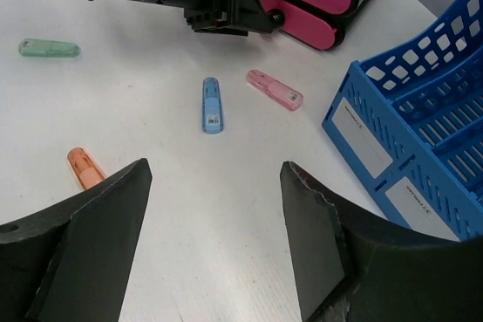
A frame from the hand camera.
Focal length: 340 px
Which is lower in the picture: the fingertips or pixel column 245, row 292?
pixel column 245, row 292
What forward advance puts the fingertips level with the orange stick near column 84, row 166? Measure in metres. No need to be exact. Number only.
0.14
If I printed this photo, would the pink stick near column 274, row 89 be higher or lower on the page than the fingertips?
higher
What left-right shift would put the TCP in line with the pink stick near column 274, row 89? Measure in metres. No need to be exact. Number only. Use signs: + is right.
0.06
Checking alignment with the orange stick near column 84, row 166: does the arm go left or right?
left
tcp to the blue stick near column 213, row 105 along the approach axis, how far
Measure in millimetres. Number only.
227
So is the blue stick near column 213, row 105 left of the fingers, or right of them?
left
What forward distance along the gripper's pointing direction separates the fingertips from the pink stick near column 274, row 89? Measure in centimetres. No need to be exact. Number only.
26
